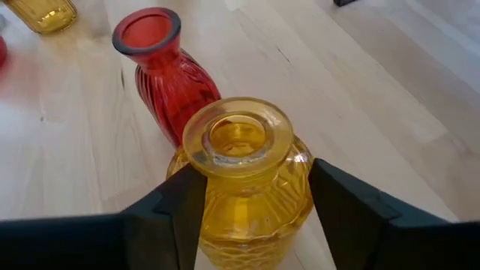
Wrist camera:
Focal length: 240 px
The straight-line distance between the gripper tips and the red vase at (175, 85) is 8 cm.
From the hand's current position, the yellow vase at (47, 15) is to the left.
In the gripper's camera frame, the direction toward the yellow vase at (47, 15) is up.
Looking down the gripper's axis, the fingertips are behind the yellow vase at (47, 15) by 23 cm.
